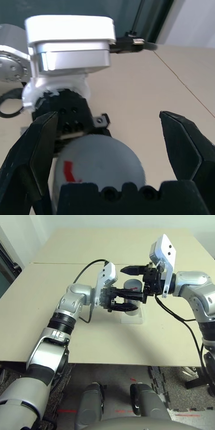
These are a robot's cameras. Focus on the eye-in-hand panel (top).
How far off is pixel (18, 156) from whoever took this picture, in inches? 2.9
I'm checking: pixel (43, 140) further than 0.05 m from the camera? yes
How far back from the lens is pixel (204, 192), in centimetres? 8.0
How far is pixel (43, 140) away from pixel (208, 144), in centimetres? 8.2
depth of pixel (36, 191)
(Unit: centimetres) 7.9
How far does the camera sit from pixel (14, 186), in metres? 0.068
